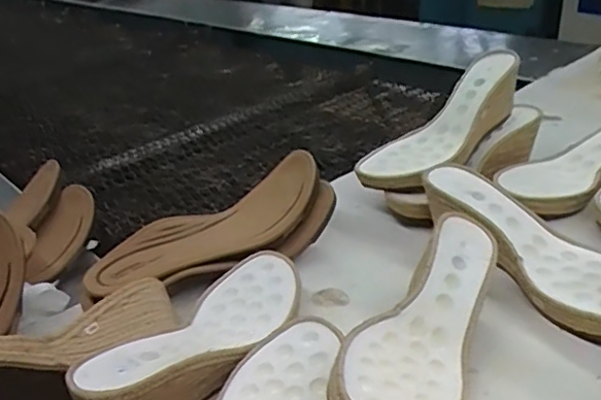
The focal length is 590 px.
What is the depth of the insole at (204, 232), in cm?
58.0
